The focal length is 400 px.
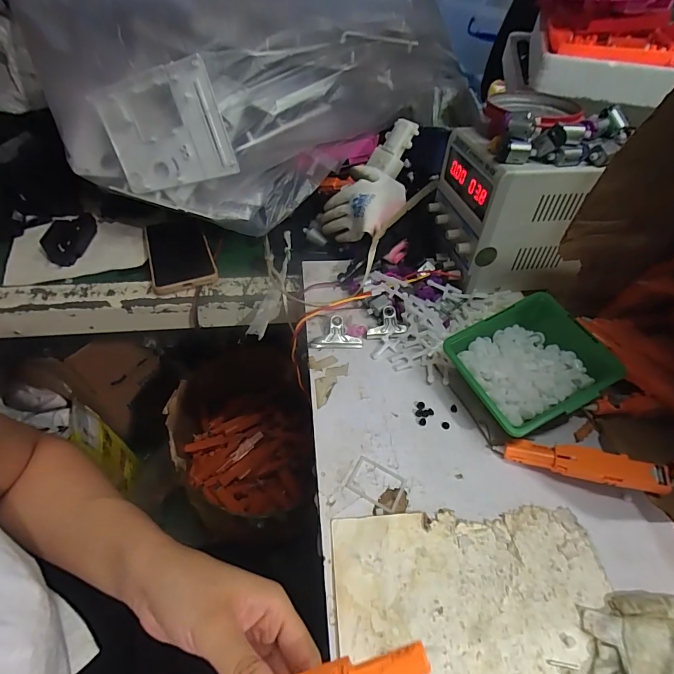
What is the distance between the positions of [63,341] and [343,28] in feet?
2.689

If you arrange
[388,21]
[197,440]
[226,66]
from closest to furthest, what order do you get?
1. [226,66]
2. [388,21]
3. [197,440]

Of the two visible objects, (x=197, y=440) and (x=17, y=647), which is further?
(x=197, y=440)

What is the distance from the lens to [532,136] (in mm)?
364

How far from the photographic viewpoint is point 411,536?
12.48 inches

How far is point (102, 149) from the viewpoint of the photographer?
481 mm

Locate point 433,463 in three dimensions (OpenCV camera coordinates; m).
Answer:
(0.087, 0.113, 0.356)

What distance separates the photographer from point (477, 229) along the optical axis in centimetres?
41.5

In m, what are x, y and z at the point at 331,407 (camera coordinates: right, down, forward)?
(-0.006, 0.069, 0.387)

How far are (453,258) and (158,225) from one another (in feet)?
1.374

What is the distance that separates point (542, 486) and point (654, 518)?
0.301ft

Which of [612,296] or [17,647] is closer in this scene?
[17,647]

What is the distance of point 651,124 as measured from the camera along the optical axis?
11.45 inches

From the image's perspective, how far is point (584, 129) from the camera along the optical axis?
0.364 metres

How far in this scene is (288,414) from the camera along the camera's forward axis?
90.3 centimetres

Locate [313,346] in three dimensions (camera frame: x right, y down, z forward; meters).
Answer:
(-0.025, 0.010, 0.425)

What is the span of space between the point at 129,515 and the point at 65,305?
0.995ft

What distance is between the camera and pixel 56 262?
52.7cm

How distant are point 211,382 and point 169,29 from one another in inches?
23.38

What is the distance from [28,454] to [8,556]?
0.121 m

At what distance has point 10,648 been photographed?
0.207m

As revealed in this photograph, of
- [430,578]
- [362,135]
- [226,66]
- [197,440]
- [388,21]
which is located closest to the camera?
[430,578]

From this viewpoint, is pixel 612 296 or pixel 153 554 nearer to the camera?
pixel 153 554
